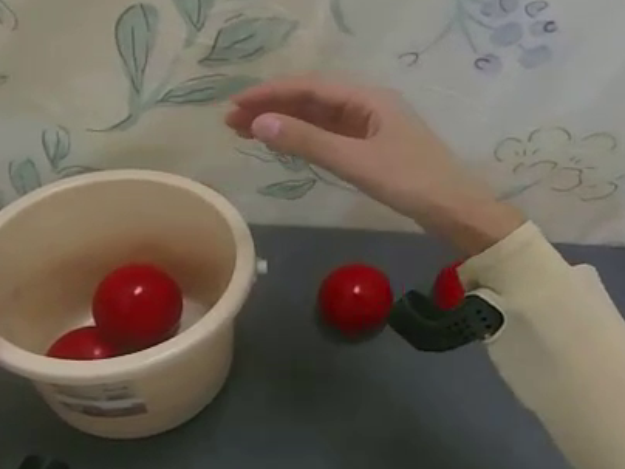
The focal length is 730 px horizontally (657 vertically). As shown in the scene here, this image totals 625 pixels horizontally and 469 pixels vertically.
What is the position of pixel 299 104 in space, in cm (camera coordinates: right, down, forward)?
(-0.7, -8.1, 40.4)

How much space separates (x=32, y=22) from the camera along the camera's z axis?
1.883ft

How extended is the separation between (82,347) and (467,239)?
13.27 inches

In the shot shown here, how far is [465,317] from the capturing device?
0.39 meters

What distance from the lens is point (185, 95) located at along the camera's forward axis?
58.1 centimetres

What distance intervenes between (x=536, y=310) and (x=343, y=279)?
28.3 cm

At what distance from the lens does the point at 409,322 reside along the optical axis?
39.8cm

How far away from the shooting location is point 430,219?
1.247 feet

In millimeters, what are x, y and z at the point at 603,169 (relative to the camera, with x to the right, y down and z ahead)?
(267, -66, 647)

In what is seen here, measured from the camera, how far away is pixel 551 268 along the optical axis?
37.0cm

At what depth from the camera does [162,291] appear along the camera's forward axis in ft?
1.91

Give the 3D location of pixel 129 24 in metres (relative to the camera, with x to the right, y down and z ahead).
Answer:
(-0.138, -0.177, 0.551)

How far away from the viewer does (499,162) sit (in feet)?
2.12

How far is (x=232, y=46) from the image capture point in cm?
54.1
